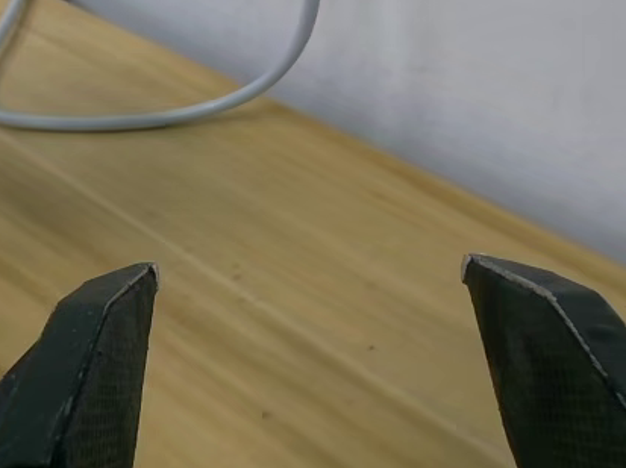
lens-to-point at (x=229, y=103) distance ... 11.8 inches.
the point at (x=340, y=59) farther than the point at (x=625, y=197) by ... 1.8 inches.
the point at (x=432, y=194) / the point at (x=625, y=197) distance ... 3.3 inches.
the point at (x=467, y=141) distance from viewpoint ... 12.1 inches.
measured depth of the point at (x=510, y=200) ... 12.5 inches.
the point at (x=510, y=200) → the point at (x=510, y=55) length ... 3.3 inches.
the point at (x=510, y=55) distance to camera ... 10.2 inches.
